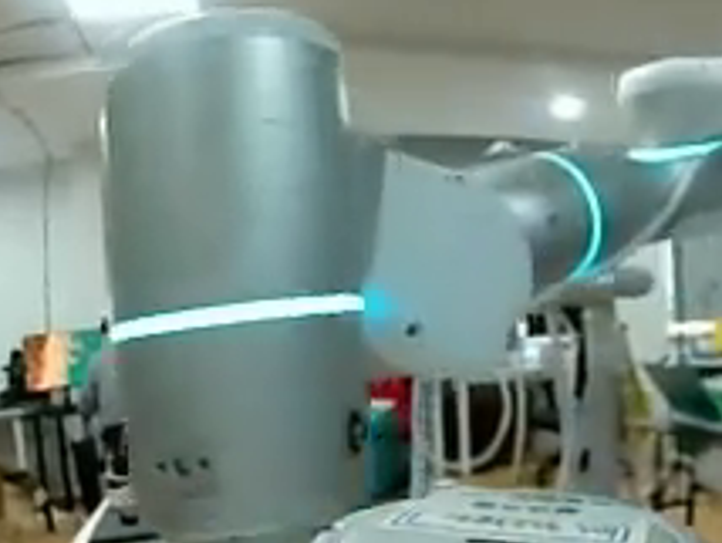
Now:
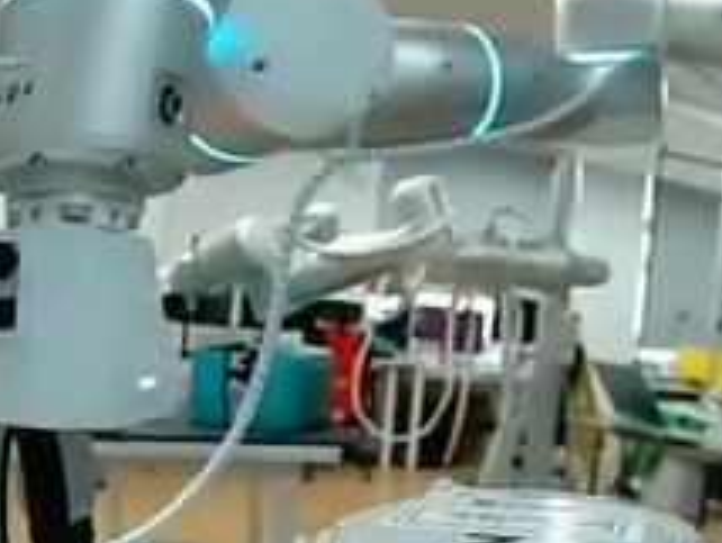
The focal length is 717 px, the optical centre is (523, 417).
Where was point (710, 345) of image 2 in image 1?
out of view
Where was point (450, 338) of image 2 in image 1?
hidden
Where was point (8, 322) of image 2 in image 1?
out of view
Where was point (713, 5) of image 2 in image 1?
out of view
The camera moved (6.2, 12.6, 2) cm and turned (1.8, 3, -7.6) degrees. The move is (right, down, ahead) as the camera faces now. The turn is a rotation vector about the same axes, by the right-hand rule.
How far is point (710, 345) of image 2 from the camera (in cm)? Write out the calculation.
Same point in image 1: out of view, so can't triangulate
Depth ≈ 487.0 cm
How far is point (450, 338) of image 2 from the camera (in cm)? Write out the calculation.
Same point in image 1: hidden, so can't triangulate
Depth ≈ 447.3 cm
